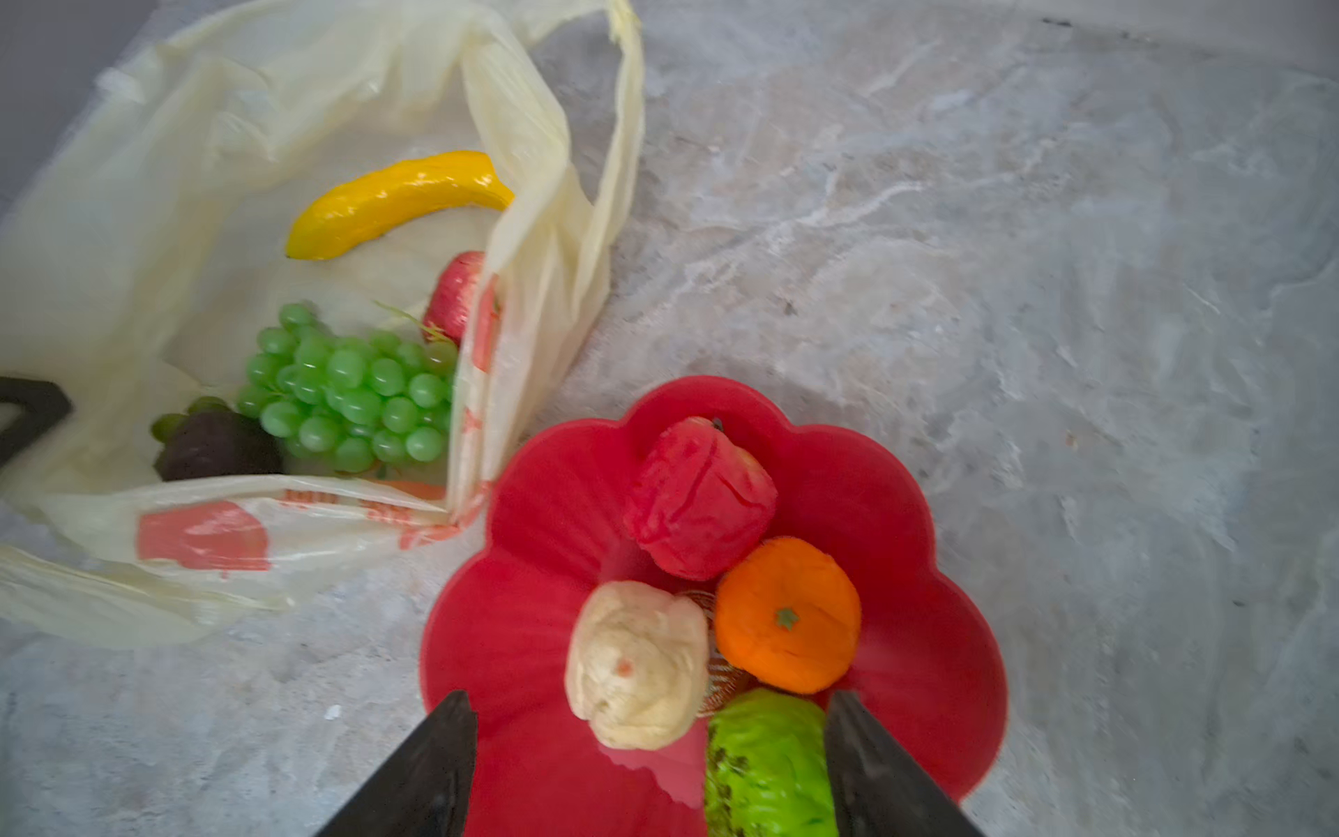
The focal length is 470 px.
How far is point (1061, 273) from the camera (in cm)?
30.1
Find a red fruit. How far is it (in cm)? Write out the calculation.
Position in the image: (699, 496)
Edge pixels: (652, 557), (742, 448)
Apparent size = √((742 - 652)² + (557 - 448)²) = 141 px
True size ≈ 6.3 cm
Distance from the camera = focal length × true size / apparent size = 470 × 6.3 / 141 = 21.0 cm
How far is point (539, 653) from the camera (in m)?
0.25
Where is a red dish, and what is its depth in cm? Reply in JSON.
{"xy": [879, 510], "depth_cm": 23.5}
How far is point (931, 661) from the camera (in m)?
0.22
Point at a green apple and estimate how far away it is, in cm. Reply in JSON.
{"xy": [768, 768], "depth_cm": 18.0}
